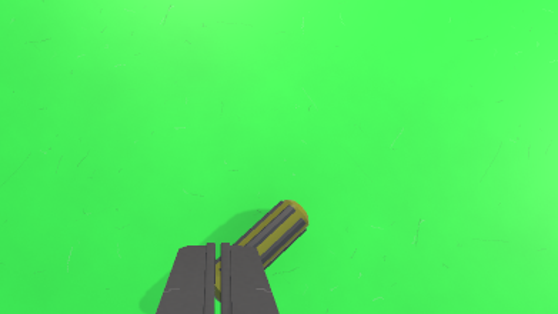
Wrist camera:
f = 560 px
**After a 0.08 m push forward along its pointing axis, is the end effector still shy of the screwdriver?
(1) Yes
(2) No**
1

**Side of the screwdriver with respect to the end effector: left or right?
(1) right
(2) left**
1

